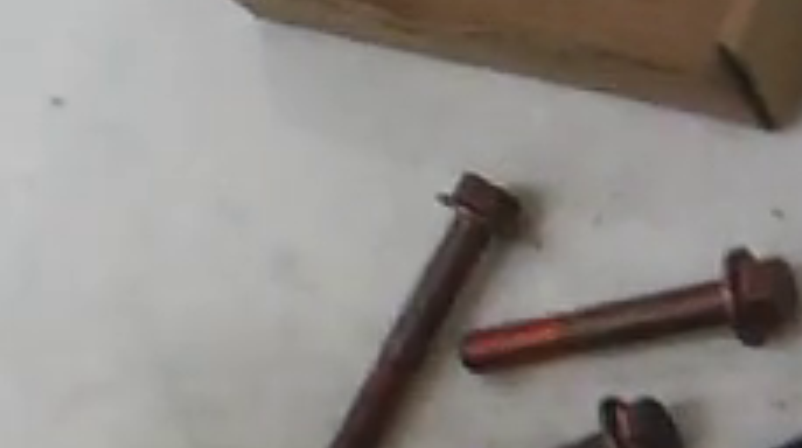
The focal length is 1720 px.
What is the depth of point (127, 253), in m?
0.452
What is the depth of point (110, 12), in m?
0.475
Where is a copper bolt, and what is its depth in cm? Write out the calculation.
Position in the image: (751, 302)
Edges: (509, 322), (798, 292)
Span in pixels = √((798 - 509)² + (322 - 292)²) = 291 px
Physical span ≈ 6.2 cm
Depth = focal length · physical span / span in pixels = 1720 · 6.2 / 291 = 36.6 cm
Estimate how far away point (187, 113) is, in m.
0.451
